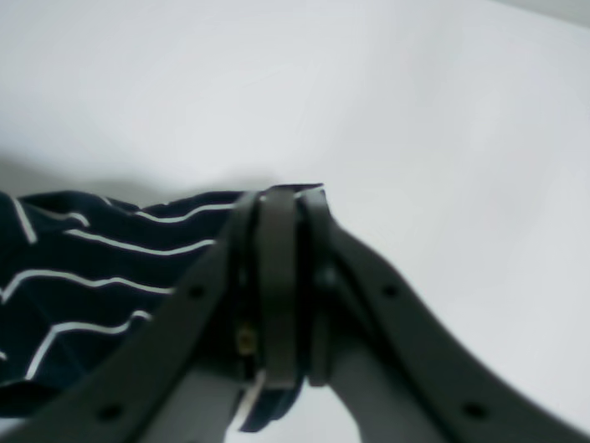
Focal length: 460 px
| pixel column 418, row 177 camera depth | 30.8 cm. |
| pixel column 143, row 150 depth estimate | 29.5 cm. |
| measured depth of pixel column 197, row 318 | 7.7 cm. |
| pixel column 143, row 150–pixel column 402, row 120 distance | 17.5 cm. |
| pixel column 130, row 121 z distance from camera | 30.0 cm. |
